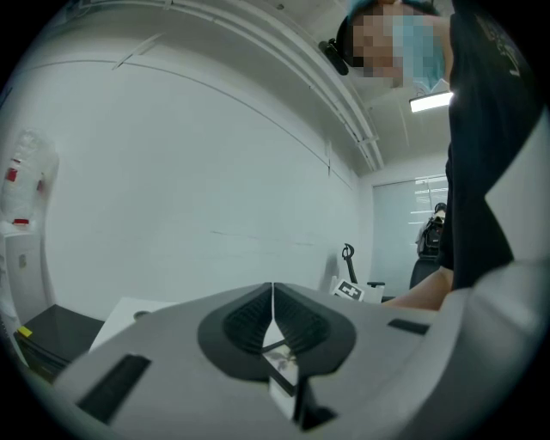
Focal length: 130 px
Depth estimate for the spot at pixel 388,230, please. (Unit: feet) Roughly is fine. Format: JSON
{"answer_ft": 6}

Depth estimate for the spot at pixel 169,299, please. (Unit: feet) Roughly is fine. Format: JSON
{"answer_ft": 2}

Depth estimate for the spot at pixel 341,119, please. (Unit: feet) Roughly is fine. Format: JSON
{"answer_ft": 4}

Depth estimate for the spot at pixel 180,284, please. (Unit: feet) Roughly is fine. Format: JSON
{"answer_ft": 2}

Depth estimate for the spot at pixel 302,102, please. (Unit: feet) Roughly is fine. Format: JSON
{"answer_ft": 5}

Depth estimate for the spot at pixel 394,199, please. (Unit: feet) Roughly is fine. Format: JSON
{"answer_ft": 6}

